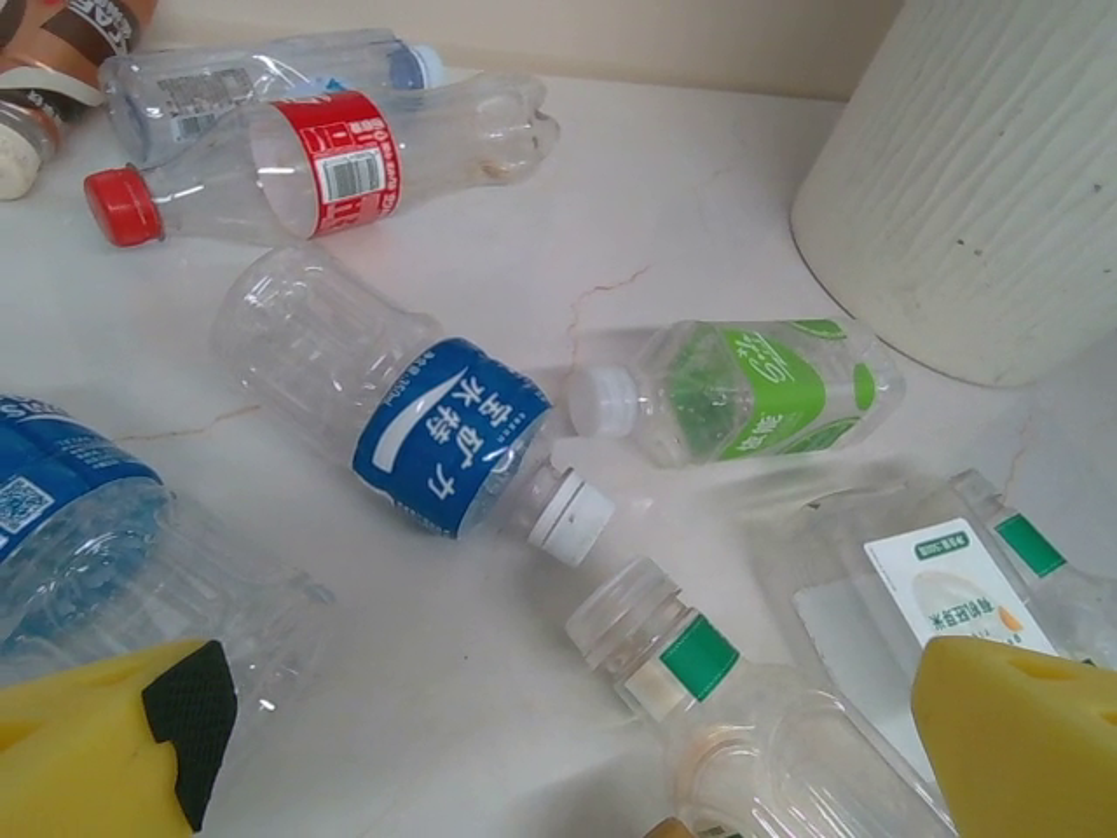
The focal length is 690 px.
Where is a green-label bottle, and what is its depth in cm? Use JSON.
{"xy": [751, 384], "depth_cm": 29.5}
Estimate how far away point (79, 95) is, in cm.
32.2
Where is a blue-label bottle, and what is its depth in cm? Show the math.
Location: (437, 430)
Endpoints: (228, 297), (601, 530)
Size in the image = √((601 − 228)² + (530 − 297)²) = 440 px
Real size ≈ 16.0 cm
Distance from the camera = focal length × real size ÷ size in the image = 690 × 16.0 ÷ 440 = 25.1 cm
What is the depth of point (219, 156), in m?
0.298
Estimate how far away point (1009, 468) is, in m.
0.403
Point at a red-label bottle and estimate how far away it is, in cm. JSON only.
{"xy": [332, 157], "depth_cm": 30.8}
